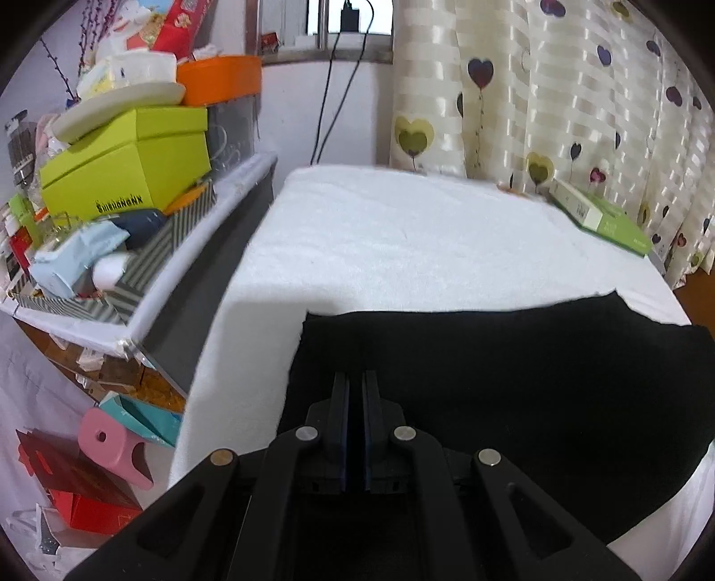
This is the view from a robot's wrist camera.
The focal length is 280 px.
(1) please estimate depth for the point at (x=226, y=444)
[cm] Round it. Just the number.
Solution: 12
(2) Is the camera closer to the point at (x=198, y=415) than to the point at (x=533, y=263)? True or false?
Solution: true
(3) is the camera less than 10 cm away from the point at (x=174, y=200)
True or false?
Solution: false
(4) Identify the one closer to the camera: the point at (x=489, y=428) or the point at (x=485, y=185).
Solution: point at (x=489, y=428)
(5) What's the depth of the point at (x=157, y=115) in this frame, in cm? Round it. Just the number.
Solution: 18
